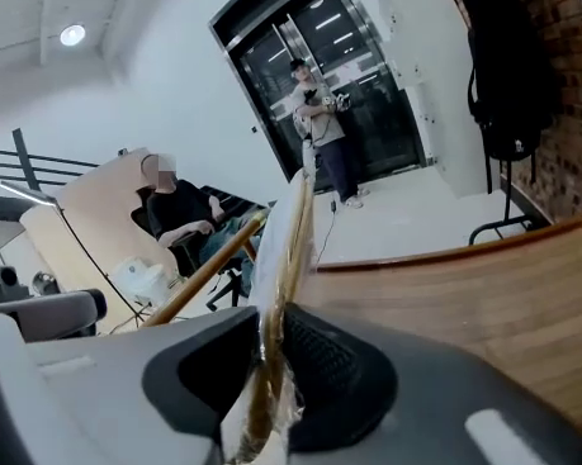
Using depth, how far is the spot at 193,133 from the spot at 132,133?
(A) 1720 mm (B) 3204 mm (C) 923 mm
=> (A)
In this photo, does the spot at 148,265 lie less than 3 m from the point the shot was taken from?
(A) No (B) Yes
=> (B)
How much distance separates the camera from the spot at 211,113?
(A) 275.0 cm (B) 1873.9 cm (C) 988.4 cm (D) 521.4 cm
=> (A)
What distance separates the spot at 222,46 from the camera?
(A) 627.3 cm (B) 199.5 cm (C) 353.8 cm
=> (B)
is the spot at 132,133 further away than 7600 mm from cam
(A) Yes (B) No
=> (B)
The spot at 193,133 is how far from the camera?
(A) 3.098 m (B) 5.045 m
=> (A)
